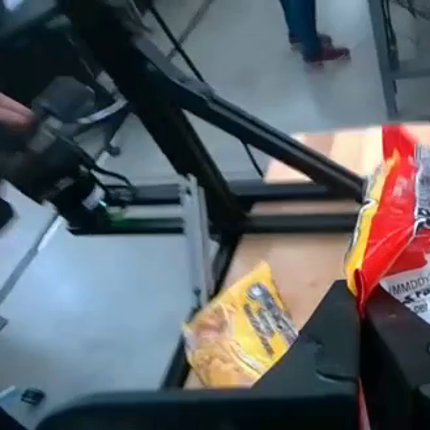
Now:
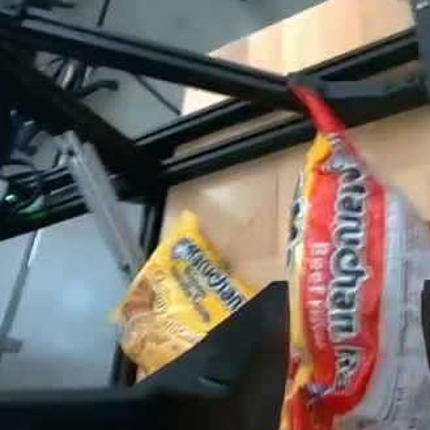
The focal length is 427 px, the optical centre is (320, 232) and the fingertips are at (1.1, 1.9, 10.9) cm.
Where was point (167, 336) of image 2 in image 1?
[233, 359]
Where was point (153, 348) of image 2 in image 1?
[219, 365]
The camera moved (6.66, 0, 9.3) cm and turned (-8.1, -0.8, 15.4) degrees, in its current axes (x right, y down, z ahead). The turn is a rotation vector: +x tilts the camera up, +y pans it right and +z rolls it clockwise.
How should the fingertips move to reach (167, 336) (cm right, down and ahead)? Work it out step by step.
Same point in image 1: (233, 359)
Lens distortion: small
With the camera's turn undone = (233, 359) rotated by (8.1, 0.8, -15.4) degrees = (270, 313)
Parallax in x = 270 - 167 = 103 px
Pixels from centre = 270 - 320 = -50 px
Depth = (focal length · move right - pixels from centre · move ahead) / parallax = (427 · 6.66 - (-50) · 9.3) / 103 = (2843.82 - (-465)) / 103 = 3308.82 / 103 = 32.1 cm
Right of the camera = (x - centre x) · depth / focal length = (167 - 320) · 32.1 / 427 = -11.5 cm
Down from the camera = (y - centre y) · depth / focal length = (336 - 232) · 32.1 / 427 = 7.8 cm
From the fingertips = (right, down, depth) - fingertips = (-11.5, 7.8, 32.1) - (1.1, 1.9, 10.9) = (-12.6, 5.9, 21.2) cm
Would the fingertips close on that exact spot? no
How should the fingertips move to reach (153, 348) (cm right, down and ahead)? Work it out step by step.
Same point in image 1: (219, 365)
Lens distortion: small
With the camera's turn undone = (219, 365) rotated by (8.1, 0.8, -15.4) degrees = (258, 322)
Parallax in x = 258 - 153 = 105 px
Pixels from centre = 258 - 320 = -62 px
Depth = (focal length · move right - pixels from centre · move ahead) / parallax = (427 · 6.66 - (-62) · 9.3) / 105 = (2843.82 - (-576.6)) / 105 = 3420.42 / 105 = 32.6 cm
Right of the camera ≈ -12.9 cm
Down from the camera ≈ 8.9 cm
From the fingertips = (right, down, depth) - fingertips = (-12.9, 8.9, 32.6) - (1.1, 1.9, 10.9) = (-14.0, 7.0, 21.7) cm
Would the fingertips close on that exact spot? no
